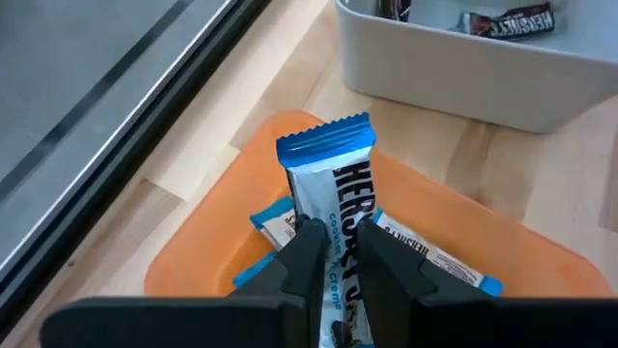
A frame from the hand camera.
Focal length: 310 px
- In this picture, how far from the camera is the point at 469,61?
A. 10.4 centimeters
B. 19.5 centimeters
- B.
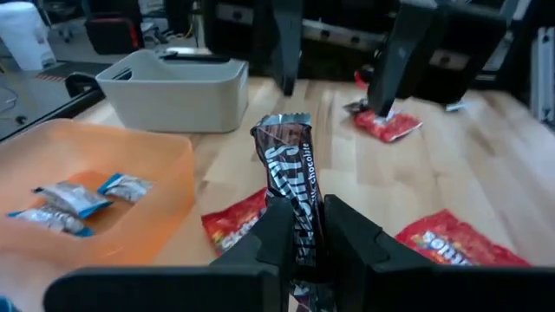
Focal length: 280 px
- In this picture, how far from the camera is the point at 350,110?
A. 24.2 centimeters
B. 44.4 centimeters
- B.
